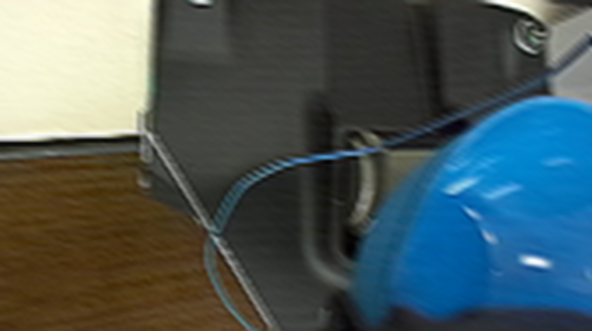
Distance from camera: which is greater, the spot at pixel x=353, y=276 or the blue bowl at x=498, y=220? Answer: the blue bowl at x=498, y=220
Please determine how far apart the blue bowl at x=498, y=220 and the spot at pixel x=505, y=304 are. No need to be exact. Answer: 0.05 meters
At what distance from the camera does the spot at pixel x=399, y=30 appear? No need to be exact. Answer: 0.53 meters
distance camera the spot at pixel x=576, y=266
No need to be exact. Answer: 0.18 meters
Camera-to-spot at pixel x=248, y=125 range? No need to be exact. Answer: 0.39 meters
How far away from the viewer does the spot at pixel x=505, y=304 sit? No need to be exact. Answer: 0.18 meters
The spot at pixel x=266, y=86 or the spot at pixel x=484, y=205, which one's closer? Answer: the spot at pixel x=484, y=205
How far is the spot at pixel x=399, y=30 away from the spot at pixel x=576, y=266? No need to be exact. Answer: 0.45 meters
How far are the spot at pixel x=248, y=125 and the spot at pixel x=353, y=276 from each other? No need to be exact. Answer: 0.28 meters
